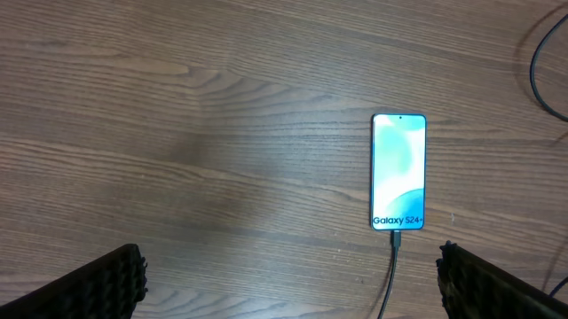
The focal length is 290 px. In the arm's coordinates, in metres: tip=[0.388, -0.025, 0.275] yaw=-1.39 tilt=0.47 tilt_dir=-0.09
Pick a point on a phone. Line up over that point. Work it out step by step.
Phone: pixel (399, 128)
Spot straight below the gripper: (254, 184)
Error right in the image ≈ 0.192 m
Error up in the image ≈ 0.075 m
Image right, in the arm's axes = (cos(yaw), sin(yaw)) = (cos(-1.39), sin(-1.39)) = (0.180, -0.984)
Image up, in the arm's axes = (-sin(yaw), cos(yaw)) = (0.984, 0.180)
Move = error right × image right + error up × image up = 0.192 × (0.180, -0.984) + 0.075 × (0.984, 0.180) = (0.108, -0.175) m
Target = tip + move = (0.388, -0.025) + (0.108, -0.175) = (0.496, -0.200) m
Length of the move = √(0.108² + (-0.175)²) = 0.206 m
Already lined up (within 0.02 m)? 0.206 ≥ 0.02, so no
